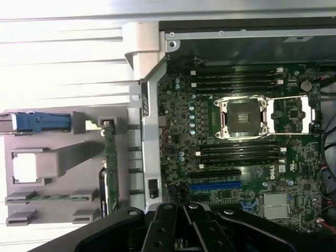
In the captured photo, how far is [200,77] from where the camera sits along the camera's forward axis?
1.149ft

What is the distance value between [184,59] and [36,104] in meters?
0.278

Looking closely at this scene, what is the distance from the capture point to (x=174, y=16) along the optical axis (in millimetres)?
370

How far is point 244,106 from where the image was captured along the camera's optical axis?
35.8 centimetres

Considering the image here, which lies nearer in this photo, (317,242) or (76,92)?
(317,242)

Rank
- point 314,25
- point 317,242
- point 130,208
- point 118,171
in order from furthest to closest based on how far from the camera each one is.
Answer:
1. point 118,171
2. point 314,25
3. point 130,208
4. point 317,242

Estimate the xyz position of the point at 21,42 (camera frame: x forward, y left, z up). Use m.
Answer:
(0.367, 0.262, 0.155)

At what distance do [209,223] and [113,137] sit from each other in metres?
0.258

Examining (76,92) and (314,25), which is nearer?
(314,25)

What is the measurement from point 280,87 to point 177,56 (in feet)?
0.655

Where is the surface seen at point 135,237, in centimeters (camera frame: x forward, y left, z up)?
(9.8, 1.5, -5.2)

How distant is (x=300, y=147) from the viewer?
1.204 ft

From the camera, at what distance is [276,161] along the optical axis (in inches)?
13.96

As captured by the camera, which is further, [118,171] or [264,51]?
[118,171]

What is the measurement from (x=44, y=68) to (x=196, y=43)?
0.959ft

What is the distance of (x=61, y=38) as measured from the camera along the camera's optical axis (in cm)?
36.8

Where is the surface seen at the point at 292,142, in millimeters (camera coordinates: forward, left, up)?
(365, -223, -26)

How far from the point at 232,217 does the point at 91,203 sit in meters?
0.333

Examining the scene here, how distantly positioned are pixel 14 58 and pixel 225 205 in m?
0.461

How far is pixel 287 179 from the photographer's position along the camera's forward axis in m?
0.368

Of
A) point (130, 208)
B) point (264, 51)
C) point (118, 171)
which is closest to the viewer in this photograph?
point (130, 208)

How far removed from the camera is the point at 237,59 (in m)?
0.328

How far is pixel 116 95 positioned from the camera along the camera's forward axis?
0.373 metres
